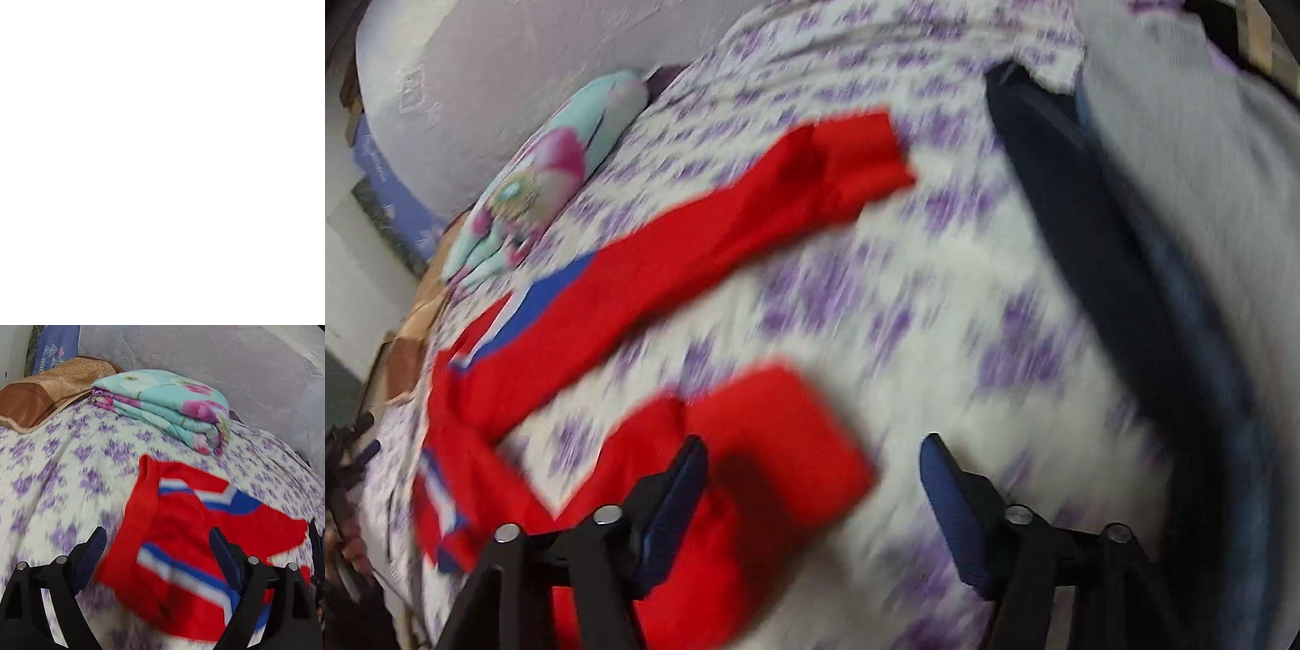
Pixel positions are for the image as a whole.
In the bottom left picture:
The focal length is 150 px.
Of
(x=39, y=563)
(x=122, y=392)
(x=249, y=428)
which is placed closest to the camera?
(x=39, y=563)

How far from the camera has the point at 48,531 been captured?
6.28 inches

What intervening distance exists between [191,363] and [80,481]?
715 mm

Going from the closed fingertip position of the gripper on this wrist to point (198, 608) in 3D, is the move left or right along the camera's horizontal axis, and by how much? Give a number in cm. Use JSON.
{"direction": "right", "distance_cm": 5.4}

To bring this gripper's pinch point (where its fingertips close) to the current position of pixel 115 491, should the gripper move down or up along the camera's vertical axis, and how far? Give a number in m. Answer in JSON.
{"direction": "up", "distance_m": 0.031}

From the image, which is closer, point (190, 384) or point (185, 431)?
point (185, 431)

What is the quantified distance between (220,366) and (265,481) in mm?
553

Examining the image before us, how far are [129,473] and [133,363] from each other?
2.289 ft

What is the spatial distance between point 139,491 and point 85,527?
0.352ft

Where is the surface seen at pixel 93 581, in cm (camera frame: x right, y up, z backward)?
(-8.1, -11.3, -14.5)

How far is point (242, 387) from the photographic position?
0.553 meters

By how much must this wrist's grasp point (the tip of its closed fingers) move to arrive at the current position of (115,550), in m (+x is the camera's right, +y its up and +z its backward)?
(-0.056, -0.045, -0.052)

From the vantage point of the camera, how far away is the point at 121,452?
303 mm

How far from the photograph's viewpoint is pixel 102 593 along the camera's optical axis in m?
0.139

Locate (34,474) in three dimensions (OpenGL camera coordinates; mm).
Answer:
(-217, 23, -195)

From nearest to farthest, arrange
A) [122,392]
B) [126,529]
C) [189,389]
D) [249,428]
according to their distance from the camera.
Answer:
[126,529] → [122,392] → [189,389] → [249,428]

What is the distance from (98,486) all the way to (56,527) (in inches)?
3.84

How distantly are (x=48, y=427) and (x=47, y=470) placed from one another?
0.153 m

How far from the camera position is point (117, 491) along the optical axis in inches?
9.59

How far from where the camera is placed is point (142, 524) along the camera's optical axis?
0.217m

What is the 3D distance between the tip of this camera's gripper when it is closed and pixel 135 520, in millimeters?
97

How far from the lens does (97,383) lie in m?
0.369

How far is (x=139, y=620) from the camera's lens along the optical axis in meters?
0.130

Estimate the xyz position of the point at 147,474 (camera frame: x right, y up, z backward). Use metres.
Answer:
(-0.027, 0.025, -0.278)

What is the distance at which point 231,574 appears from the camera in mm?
69

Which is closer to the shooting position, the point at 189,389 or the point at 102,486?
the point at 102,486

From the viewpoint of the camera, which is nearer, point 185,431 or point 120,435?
point 120,435
